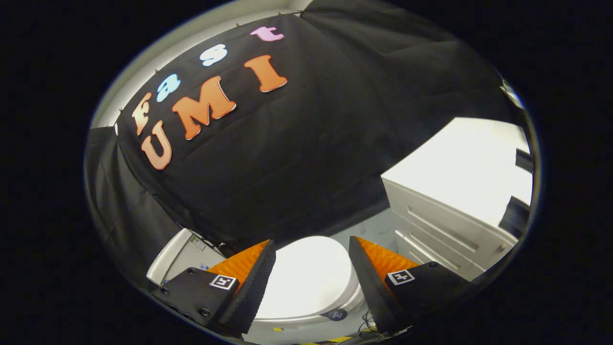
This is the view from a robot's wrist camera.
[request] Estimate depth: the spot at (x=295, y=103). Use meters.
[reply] I'd estimate 0.766 m.
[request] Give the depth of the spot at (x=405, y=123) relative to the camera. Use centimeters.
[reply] I'd say 76.8 cm.
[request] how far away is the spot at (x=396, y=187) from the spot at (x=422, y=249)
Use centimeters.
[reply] Approximately 20.5 cm.
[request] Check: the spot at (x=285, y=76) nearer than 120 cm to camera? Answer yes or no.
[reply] yes
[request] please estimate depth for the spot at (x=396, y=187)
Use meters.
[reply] It's roughly 0.295 m from the lens.
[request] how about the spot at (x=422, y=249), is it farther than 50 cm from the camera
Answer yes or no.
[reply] no
